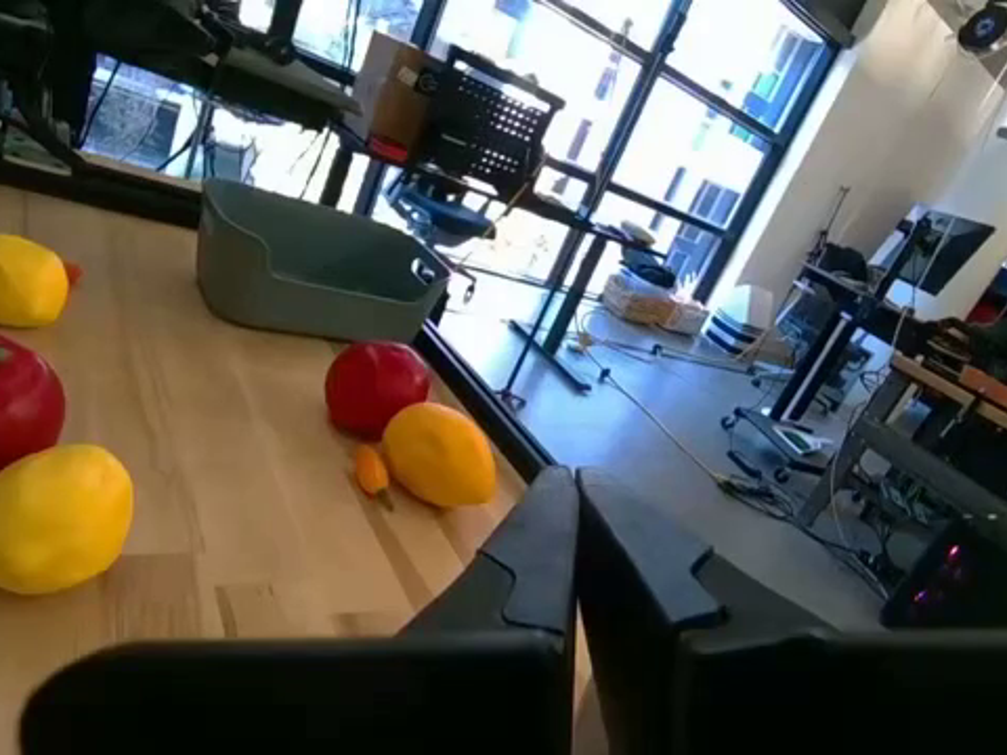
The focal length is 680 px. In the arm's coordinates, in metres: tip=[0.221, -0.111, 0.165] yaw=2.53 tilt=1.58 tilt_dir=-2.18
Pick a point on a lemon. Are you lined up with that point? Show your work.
Lemon: at (57, 500)
Going straight down, the gripper lands: below the image
Error right in the image: about -0.134 m
Error up in the image: about 0.118 m
Image right, in the arm's axes = (cos(yaw), sin(yaw)) = (cos(2.53), sin(2.53)) = (-0.819, 0.574)
Image up, in the arm's axes = (-sin(yaw), cos(yaw)) = (-0.574, -0.819)
Move = error right * image right + error up * image up = -0.134 * (-0.819, 0.574) + 0.118 * (-0.574, -0.819) = (0.042, -0.174) m
Goal = tip + move = (0.221, -0.111) + (0.042, -0.174) = (0.263, -0.285) m
Length of the move = sqrt(0.042^2 + (-0.174)^2) = 0.179 m
Lined up (within 0.02 m)? 0.179 >= 0.02, so no
